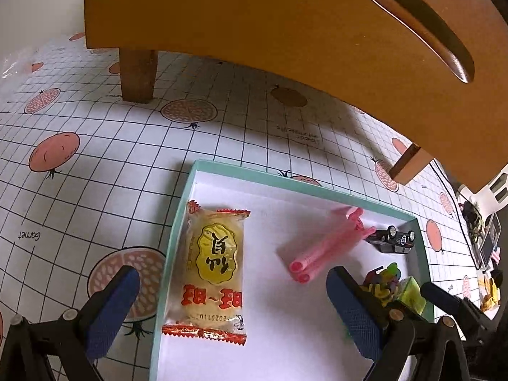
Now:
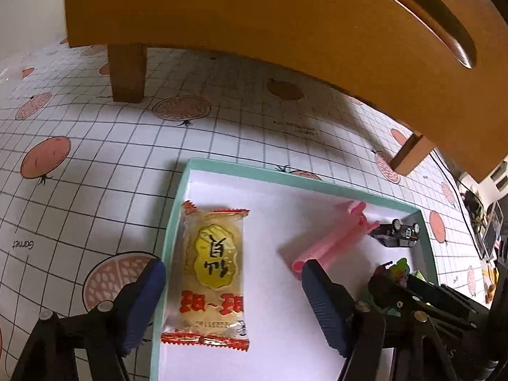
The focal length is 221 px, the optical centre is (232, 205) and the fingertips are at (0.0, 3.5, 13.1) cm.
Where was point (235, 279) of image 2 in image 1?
[235, 275]
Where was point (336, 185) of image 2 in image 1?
[335, 191]
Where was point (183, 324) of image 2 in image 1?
[184, 317]
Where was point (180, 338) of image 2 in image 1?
[181, 330]
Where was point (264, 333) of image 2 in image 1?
[261, 328]
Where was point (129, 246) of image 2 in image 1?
[135, 241]
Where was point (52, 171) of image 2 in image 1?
[61, 166]
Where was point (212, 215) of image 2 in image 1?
[215, 214]
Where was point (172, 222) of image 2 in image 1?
[177, 220]
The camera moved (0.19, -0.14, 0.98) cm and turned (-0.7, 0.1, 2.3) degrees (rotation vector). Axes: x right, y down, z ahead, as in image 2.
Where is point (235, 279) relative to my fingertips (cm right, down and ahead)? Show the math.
Match in image 1: (235, 275)
Lens distortion: small
Without the rotation = (235, 275) rotated by (0.7, -0.1, -2.3) degrees = (237, 272)
Shift in y = 272 − 279 = -7 px, too small to triangulate
Estimated depth ≈ 13.8 cm
Right of the camera ≈ 0.2 cm
Down from the camera ≈ 4.8 cm
Offset = (right, down, depth) − fingertips = (0.2, 4.8, 13.8) − (0.0, 3.5, 13.1) = (0.2, 1.3, 0.7) cm
Between the fingers? maybe
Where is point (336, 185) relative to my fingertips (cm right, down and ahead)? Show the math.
Match in image 1: (335, 191)
Lens distortion: small
Without the rotation = (335, 191) rotated by (0.7, -0.1, -2.3) degrees = (334, 184)
Shift in x = 334 − 336 = -2 px, too small to triangulate
Estimated depth ≈ 19.8 cm
Right of the camera ≈ 10.2 cm
Down from the camera ≈ -1.9 cm
Offset = (right, down, depth) − fingertips = (10.2, -1.9, 19.8) − (0.0, 3.5, 13.1) = (10.2, -5.4, 6.7) cm
Between the fingers? no
